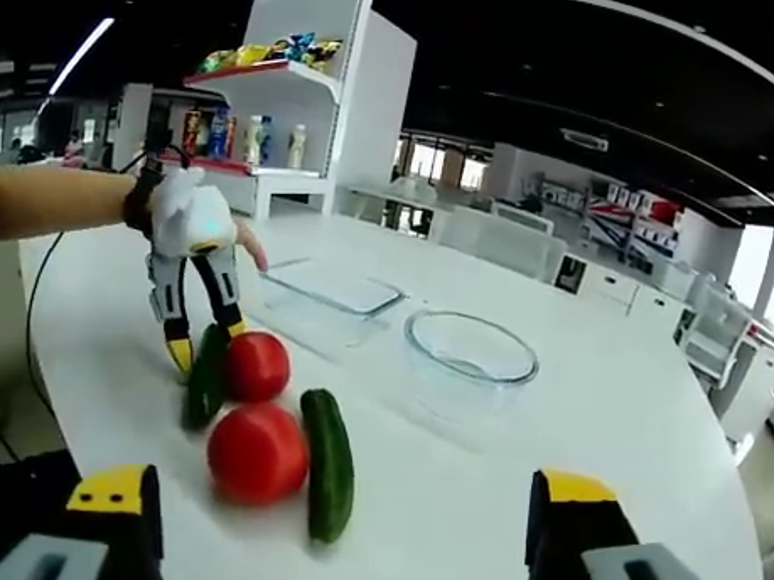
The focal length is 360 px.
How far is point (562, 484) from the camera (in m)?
0.08
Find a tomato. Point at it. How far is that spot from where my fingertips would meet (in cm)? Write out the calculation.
Where the fingertips would meet: at (372, 447), depth ≈ 12.8 cm
Tomato: at (258, 365), depth ≈ 32.8 cm
Forward = object depth − fingertip depth = 32.8 − 12.8 = 20.0 cm
Right of the fingertips ≈ -9.1 cm
Down from the fingertips ≈ 0.4 cm
Distance = √(forward² + right² + down²) = √(20.0² + (-9.1)² + 0.4²) = 22.0 cm
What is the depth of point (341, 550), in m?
0.20
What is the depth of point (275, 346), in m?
0.34
